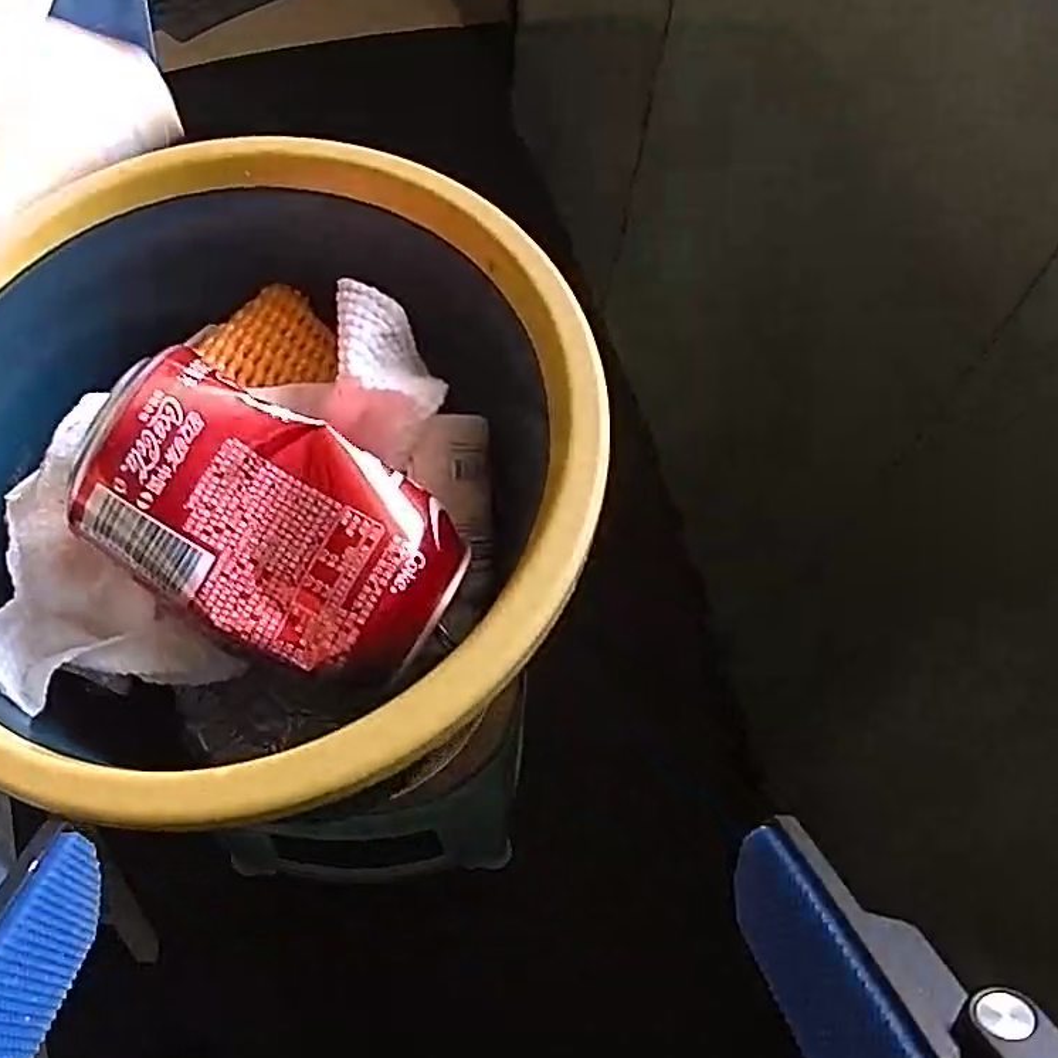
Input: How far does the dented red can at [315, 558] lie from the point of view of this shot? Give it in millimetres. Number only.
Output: 239
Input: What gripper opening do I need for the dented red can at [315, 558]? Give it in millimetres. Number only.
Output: 65
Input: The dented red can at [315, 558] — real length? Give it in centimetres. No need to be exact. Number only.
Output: 11
